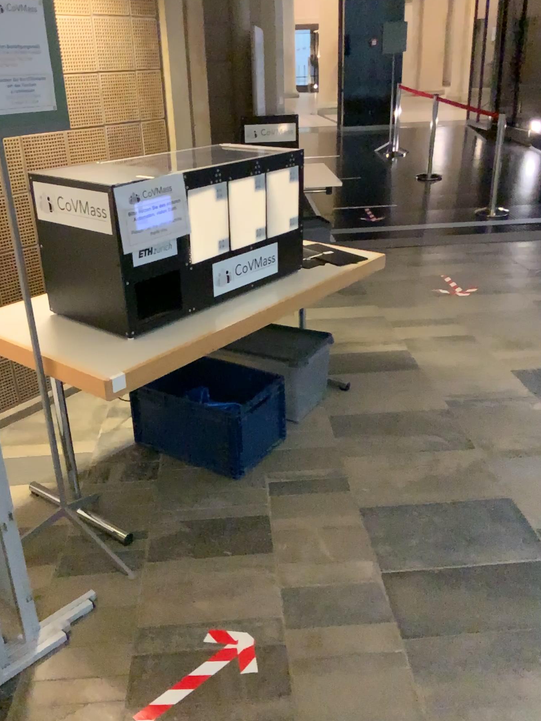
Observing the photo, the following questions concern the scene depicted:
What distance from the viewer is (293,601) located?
6.99 feet

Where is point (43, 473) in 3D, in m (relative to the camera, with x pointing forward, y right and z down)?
(2.81, -0.96, 0.48)

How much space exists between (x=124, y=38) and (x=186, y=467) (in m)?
2.19

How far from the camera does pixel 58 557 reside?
2.32 m

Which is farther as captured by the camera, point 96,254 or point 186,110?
point 186,110

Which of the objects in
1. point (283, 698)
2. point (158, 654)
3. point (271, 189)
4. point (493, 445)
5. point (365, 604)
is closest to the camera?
point (283, 698)

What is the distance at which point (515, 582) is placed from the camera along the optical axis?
7.09 feet

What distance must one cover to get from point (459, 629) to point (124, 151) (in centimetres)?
279

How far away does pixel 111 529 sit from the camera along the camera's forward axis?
8.08ft

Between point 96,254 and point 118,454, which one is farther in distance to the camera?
point 118,454

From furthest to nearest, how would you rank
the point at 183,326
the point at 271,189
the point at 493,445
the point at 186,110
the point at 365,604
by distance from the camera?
the point at 186,110 → the point at 493,445 → the point at 271,189 → the point at 183,326 → the point at 365,604

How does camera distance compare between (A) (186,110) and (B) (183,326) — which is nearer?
(B) (183,326)

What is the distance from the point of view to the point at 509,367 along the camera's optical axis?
3.65 meters

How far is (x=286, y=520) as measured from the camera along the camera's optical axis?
99.2 inches

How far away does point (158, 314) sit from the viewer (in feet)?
7.69

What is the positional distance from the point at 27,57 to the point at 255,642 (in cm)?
180

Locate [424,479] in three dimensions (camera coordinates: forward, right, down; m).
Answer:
(2.71, 0.62, 0.48)

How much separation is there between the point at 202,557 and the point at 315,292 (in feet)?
3.71

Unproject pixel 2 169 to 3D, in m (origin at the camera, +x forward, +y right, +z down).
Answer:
(2.88, -1.18, -0.84)

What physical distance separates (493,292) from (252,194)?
2.83 meters

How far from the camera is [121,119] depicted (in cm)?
344

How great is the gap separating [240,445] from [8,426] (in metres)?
1.26

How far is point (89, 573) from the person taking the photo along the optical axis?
2.25m
